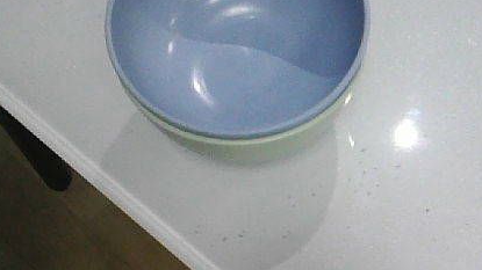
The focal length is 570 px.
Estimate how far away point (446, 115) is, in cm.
36.2
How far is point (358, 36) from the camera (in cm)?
30.6
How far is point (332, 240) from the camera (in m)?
0.324
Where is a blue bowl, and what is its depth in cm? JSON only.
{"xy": [236, 35], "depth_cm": 36.3}
